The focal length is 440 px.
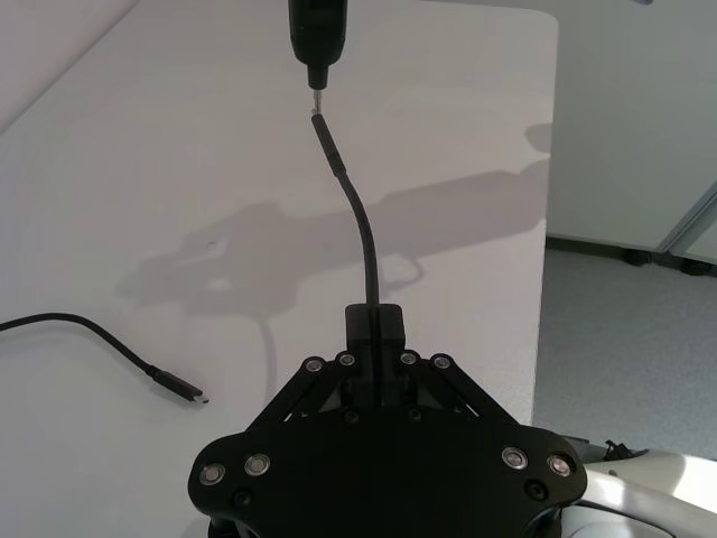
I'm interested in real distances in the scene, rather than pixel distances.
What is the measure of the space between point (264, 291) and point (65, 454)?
0.144m

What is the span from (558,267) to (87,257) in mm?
1429

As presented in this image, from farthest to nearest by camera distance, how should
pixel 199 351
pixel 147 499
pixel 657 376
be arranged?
pixel 657 376
pixel 199 351
pixel 147 499

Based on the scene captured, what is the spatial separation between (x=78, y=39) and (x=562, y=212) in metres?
1.243

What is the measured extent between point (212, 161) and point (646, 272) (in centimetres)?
151.1

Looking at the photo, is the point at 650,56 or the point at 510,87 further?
the point at 650,56

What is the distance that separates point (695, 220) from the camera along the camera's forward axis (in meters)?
1.211

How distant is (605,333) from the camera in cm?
130.9

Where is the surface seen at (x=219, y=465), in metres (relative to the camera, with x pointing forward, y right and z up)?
(0.104, -0.033, -0.046)

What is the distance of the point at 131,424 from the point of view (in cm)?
24.5

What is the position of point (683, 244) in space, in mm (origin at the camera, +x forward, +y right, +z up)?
(1289, 964, 76)

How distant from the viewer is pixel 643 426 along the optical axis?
1151mm

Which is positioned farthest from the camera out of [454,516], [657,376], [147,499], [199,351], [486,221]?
[657,376]

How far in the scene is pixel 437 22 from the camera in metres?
0.519

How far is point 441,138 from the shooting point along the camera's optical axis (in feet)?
1.293

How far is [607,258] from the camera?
4.834 feet

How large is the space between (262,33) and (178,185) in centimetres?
30.7

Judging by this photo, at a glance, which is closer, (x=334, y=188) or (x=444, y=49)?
(x=334, y=188)

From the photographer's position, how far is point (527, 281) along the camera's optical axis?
30.0 cm

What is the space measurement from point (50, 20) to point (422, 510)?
0.607 m

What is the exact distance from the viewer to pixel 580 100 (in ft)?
3.291

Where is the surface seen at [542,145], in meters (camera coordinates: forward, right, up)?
(0.382, 0.161, 0.109)
